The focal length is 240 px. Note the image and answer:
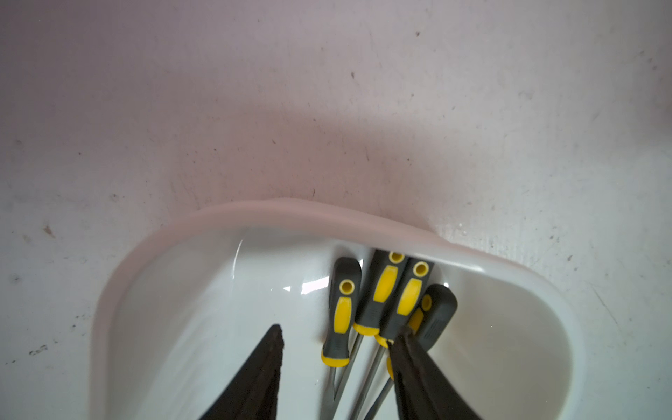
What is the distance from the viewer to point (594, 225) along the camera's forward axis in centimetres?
14.3

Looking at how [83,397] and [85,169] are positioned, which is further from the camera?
[83,397]

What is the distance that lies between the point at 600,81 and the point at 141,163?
242 mm

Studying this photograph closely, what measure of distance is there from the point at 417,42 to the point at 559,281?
16.3 centimetres

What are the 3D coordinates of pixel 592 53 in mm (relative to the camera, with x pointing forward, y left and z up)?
(120, -131, 74)

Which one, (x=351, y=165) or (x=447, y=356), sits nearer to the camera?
(x=351, y=165)

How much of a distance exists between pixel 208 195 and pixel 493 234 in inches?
6.42

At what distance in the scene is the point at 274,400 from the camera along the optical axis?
3.28 inches

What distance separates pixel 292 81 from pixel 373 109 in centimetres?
4.3

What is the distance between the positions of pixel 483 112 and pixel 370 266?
97mm

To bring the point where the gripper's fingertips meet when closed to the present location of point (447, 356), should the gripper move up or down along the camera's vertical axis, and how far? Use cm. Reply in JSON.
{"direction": "down", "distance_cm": 4.0}

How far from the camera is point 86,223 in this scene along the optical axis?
124 millimetres

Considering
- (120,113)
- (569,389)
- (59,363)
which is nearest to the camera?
(569,389)

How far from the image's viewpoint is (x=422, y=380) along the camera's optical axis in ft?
0.214

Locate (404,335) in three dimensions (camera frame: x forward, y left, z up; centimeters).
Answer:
(8.7, -2.5, -4.5)

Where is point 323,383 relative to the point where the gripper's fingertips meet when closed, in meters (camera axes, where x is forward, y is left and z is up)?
(0.061, 0.009, -0.060)

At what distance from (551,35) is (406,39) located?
73mm

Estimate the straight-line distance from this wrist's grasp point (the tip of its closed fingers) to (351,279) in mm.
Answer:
32

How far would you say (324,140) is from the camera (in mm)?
122

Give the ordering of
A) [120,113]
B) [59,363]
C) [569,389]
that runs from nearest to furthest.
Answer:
[569,389] < [120,113] < [59,363]

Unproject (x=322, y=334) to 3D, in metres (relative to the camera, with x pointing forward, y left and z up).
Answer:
(0.148, 0.010, -0.076)

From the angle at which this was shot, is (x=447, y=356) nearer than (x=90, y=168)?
No

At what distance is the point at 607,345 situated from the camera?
0.165m

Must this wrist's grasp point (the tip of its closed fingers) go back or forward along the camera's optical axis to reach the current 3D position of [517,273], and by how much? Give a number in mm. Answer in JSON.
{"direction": "back", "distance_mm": 24}

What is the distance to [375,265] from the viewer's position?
4.99 inches

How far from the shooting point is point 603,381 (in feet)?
0.566

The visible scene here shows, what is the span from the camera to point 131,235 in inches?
5.00
